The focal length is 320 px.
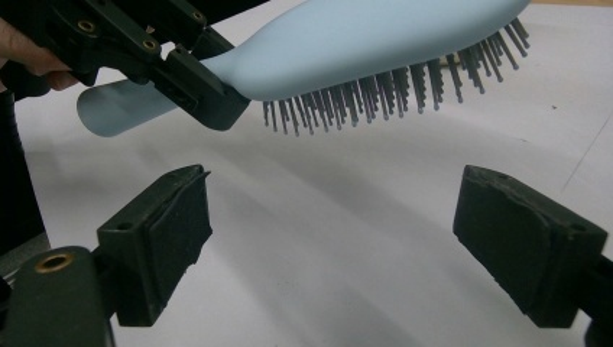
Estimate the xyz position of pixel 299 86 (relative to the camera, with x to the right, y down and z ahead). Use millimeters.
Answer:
(-2, -32, 117)

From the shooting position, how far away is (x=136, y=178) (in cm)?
22.7

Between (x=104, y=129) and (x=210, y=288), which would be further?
(x=104, y=129)

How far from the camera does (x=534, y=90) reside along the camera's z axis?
0.744ft

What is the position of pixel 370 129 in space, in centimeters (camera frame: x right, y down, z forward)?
(4.6, -3.1, 22.4)

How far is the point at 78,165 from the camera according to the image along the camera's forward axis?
25.3 centimetres

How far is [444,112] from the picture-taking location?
0.225 meters

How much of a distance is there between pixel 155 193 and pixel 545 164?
19.6cm

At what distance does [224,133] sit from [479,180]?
0.203 m

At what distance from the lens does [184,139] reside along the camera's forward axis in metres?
0.256

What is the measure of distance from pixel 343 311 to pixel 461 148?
0.126 meters

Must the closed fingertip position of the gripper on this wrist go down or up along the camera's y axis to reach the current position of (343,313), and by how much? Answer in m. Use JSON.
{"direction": "down", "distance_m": 0.052}

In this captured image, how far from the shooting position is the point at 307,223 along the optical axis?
6.72 inches

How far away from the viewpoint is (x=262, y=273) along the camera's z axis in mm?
152

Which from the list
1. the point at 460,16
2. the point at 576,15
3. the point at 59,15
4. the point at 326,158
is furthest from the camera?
the point at 576,15

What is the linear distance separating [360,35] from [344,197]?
98mm

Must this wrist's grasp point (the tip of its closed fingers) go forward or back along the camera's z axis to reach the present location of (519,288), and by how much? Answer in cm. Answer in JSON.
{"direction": "back", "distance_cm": 3.9}

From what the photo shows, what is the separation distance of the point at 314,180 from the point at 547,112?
161 millimetres

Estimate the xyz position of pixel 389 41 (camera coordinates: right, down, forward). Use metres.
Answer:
(0.027, -0.042, 0.100)

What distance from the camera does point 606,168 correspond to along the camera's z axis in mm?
164

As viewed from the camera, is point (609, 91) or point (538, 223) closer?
point (538, 223)

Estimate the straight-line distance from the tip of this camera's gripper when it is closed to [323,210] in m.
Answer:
0.065

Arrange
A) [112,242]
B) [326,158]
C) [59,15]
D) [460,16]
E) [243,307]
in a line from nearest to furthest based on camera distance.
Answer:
[112,242] < [460,16] < [59,15] < [243,307] < [326,158]

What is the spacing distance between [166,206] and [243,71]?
0.070m

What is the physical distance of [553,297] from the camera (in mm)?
67

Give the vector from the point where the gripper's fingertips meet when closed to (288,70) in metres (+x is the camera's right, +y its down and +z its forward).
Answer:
(-0.015, -0.044, 0.002)

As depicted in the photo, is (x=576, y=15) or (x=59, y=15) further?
(x=576, y=15)
